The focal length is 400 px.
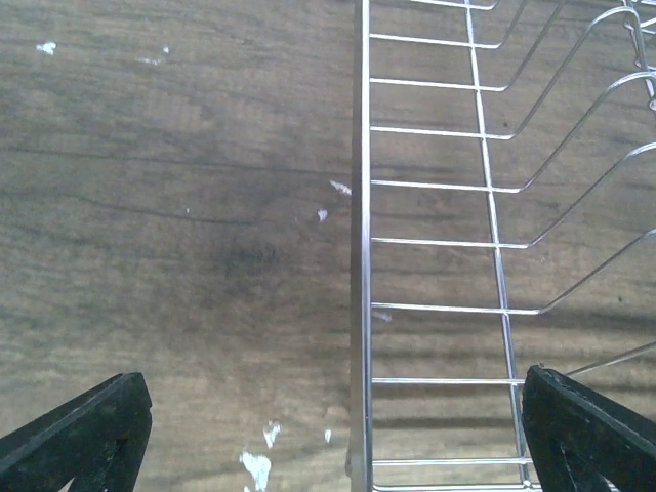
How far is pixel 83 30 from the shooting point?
0.230 meters

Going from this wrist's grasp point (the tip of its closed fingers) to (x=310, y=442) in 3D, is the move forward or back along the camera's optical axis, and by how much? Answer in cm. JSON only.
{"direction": "forward", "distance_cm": 7.9}

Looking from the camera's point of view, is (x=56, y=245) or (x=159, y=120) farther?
(x=159, y=120)

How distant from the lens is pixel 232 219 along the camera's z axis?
0.203m

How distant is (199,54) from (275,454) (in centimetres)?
21.9

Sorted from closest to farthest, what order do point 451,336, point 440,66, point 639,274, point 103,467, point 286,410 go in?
point 103,467 < point 286,410 < point 451,336 < point 639,274 < point 440,66

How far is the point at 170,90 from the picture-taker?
0.224 meters

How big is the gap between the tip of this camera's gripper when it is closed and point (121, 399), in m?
0.046

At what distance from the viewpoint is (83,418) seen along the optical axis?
7.1 cm

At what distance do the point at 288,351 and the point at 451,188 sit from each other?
0.126 meters

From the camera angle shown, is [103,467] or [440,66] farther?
[440,66]

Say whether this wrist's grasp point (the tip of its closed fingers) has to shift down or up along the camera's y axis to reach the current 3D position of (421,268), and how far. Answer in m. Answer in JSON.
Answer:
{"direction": "up", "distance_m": 0.025}

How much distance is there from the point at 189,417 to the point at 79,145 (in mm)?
149

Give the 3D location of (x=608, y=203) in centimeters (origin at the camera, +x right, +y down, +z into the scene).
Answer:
(16.4, -2.7, 23.6)

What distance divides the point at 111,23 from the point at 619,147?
1.054 feet

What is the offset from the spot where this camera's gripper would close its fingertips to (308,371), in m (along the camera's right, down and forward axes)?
(-0.012, 0.021, 0.089)

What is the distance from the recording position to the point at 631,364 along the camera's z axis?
0.205 meters

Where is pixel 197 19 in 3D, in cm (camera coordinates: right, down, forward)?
(-8.3, -14.1, 24.3)

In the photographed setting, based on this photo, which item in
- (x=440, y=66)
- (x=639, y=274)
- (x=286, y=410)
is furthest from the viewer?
(x=440, y=66)

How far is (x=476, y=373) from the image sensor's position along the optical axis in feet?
0.634

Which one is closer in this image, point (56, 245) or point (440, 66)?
point (56, 245)

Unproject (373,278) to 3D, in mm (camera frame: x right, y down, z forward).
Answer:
(21, 14, 203)

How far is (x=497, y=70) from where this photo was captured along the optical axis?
260 millimetres

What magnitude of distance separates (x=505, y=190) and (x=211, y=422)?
19.5 centimetres

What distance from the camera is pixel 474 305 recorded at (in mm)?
204

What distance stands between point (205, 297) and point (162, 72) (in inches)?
5.33

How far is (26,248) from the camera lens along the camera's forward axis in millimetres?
186
